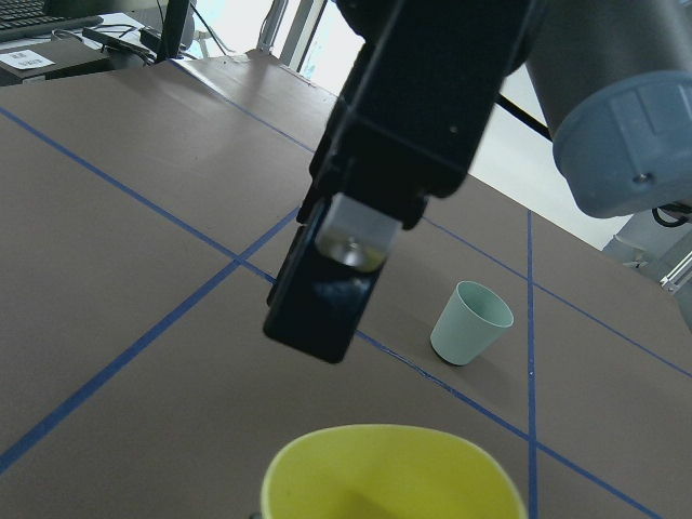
Could you tell me how far apart the spot at pixel (422, 469) and the spot at pixel (431, 155) really are, in centimeters? -> 11.8 cm
Tell me whether the spot at pixel (431, 155) is closer to the camera than the spot at pixel (144, 261). -> yes
Which is nearer to the camera, would you say: the spot at pixel (190, 466) or the spot at pixel (144, 173)? -> the spot at pixel (190, 466)
Relative to the camera, is the spot at pixel (422, 469) nearer than the spot at pixel (567, 254)? -> yes
Based on this photo, what's the distance between the spot at pixel (144, 261) and the spot at pixel (144, 173), in centimeters? -> 17.6 cm
What's the distance to the spot at pixel (276, 16) from the camera position, in centimeters? -> 126.3 cm
How far off is the spot at pixel (190, 466) from the spot at pixel (567, 254), in centimeters? -> 98.2 cm
